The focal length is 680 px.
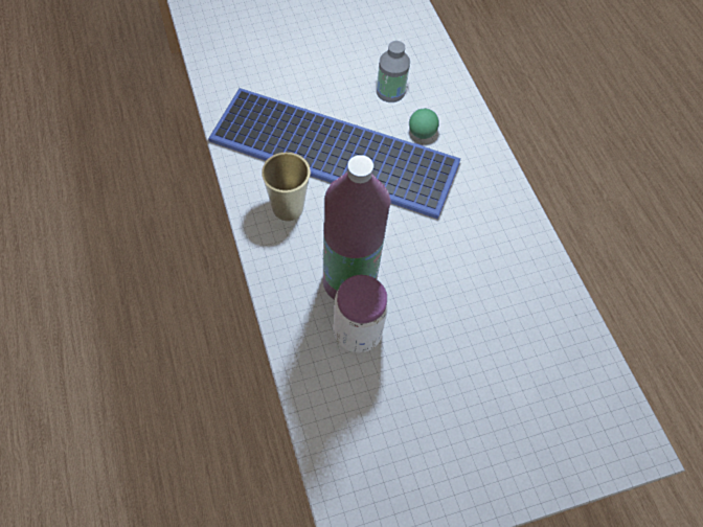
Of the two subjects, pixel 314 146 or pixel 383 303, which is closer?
pixel 383 303

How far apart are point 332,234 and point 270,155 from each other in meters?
0.341

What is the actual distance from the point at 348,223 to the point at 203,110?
525mm

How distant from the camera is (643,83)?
254.5 centimetres

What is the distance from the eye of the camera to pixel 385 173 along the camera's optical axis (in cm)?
118.3

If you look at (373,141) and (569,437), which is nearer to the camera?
(569,437)

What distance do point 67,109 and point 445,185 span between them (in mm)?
1742

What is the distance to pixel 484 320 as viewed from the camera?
107.6 cm

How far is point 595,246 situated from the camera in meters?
2.209

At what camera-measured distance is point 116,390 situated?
6.268ft

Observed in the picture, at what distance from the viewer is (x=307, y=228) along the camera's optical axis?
3.742 feet

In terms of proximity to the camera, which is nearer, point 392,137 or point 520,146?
point 392,137

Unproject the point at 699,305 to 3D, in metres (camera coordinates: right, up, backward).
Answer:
(1.053, -0.129, -2.126)

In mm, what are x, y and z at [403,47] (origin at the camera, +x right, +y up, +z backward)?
(90, 377, -1189)

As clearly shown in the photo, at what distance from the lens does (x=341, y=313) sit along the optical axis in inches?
37.29

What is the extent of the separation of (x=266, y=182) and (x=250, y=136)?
0.187 metres

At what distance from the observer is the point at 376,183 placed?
85.7cm
